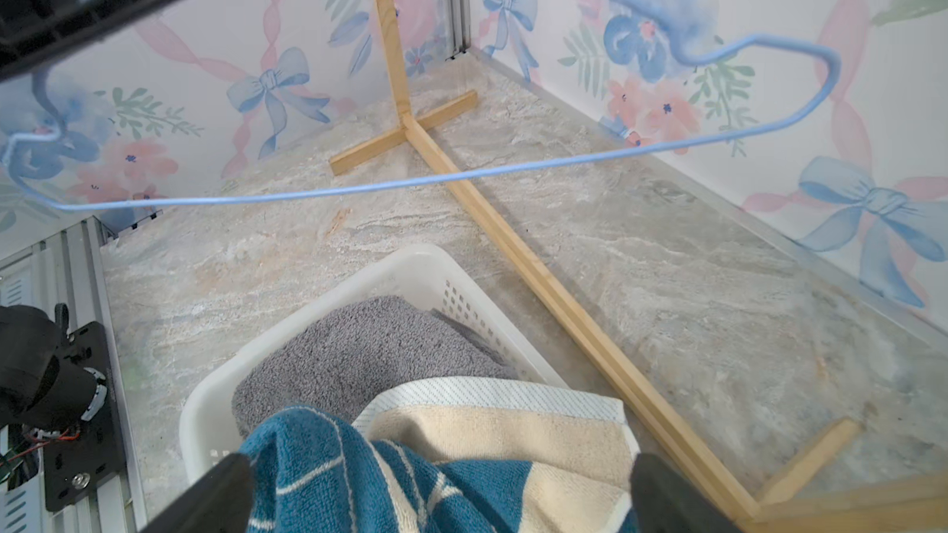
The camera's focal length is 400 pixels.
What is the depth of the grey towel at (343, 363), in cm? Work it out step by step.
True span ≈ 16.7 cm
Endpoints: (234, 392), (460, 334)
Span in the image = √((460 - 234)² + (392 - 334)²) = 233 px
Depth = focal length · true span / span in the image = 400 · 16.7 / 233 = 28.7 cm
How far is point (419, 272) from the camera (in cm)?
39.4
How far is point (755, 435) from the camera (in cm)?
37.1
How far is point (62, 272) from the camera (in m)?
0.562
